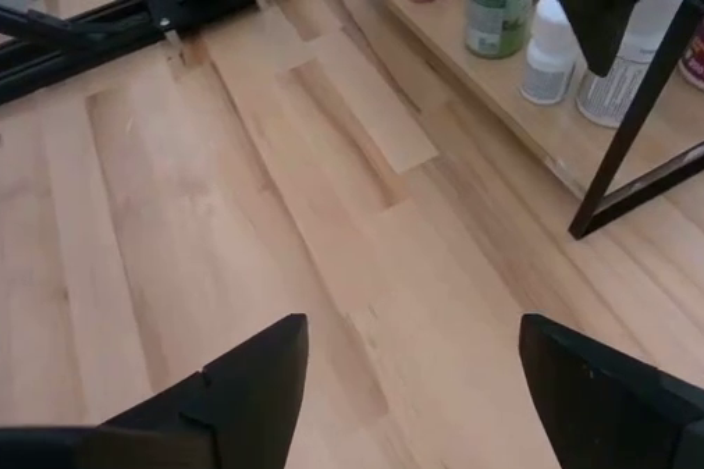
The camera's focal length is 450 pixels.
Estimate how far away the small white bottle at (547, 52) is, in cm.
29.4
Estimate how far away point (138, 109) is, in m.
0.45
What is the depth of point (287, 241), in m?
0.36
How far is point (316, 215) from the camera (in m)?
0.36
